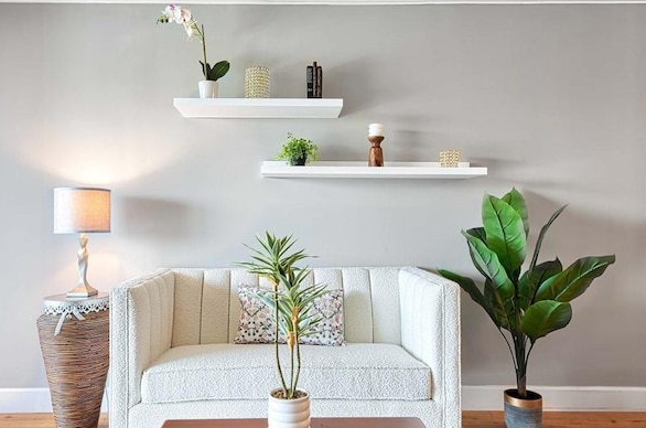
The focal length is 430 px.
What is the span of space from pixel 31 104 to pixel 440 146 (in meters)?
2.49

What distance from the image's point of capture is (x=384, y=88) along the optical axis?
2680 mm

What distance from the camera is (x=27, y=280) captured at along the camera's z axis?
8.41ft

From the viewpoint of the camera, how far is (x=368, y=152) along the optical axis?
8.67ft

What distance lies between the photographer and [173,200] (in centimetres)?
262

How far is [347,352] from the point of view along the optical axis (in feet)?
6.81

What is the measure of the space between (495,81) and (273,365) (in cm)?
211

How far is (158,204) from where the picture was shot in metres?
2.62

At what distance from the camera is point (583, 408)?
261cm

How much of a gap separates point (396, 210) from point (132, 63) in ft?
6.02

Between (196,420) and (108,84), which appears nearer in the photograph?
(196,420)

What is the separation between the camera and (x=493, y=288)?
7.70 ft

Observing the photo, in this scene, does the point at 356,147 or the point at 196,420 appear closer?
the point at 196,420

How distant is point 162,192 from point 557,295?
2.26 metres

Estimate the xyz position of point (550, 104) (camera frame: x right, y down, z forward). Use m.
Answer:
(1.39, -0.67, 2.69)

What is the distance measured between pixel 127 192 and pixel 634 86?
3157 millimetres

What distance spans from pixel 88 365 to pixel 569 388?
272cm

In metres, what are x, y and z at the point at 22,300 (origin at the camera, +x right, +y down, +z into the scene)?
(-1.81, 0.52, 2.56)

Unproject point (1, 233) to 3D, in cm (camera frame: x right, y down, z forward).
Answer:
(-193, 12, 256)

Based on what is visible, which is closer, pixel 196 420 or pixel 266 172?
pixel 196 420

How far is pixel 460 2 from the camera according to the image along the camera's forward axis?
8.81ft
